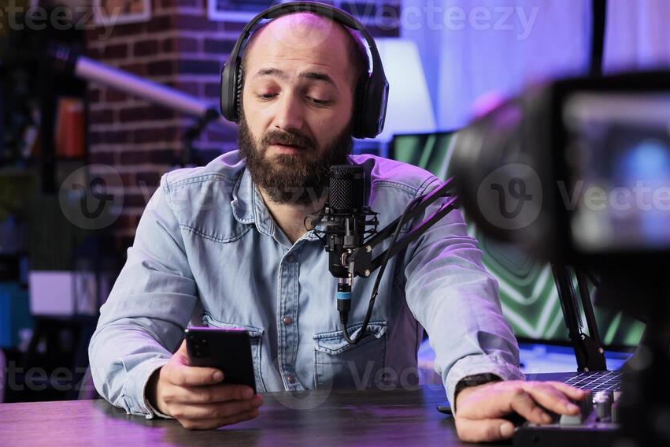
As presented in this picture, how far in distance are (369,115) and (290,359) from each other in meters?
0.39

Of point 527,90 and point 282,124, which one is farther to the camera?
point 282,124

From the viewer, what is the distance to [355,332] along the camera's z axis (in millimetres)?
1736

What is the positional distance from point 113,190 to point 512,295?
163cm

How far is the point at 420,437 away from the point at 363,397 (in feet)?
0.85

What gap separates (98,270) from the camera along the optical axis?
4206 mm

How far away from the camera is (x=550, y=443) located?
1288 mm

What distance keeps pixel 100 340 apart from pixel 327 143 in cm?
45

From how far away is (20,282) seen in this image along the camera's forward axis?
4804 millimetres

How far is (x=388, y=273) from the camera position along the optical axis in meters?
1.78

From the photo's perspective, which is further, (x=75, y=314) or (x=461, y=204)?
(x=75, y=314)

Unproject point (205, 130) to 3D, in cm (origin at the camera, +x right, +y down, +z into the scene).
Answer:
(-44, -31, 402)

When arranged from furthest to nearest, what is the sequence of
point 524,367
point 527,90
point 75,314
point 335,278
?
point 75,314, point 524,367, point 335,278, point 527,90

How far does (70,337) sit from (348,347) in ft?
9.71

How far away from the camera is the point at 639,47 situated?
11.6 feet

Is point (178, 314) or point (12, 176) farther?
point (12, 176)

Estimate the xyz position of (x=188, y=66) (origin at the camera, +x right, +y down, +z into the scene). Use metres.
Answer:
(-0.49, -0.53, 4.02)

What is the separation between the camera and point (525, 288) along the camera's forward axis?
11.3ft

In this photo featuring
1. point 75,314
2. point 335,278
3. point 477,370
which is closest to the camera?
point 477,370

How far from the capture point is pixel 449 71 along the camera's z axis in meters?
4.15

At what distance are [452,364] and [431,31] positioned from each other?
290 cm

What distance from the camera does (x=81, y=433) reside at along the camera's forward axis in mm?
1433

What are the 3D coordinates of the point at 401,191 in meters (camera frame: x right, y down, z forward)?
(0.10, -0.05, 1.85)
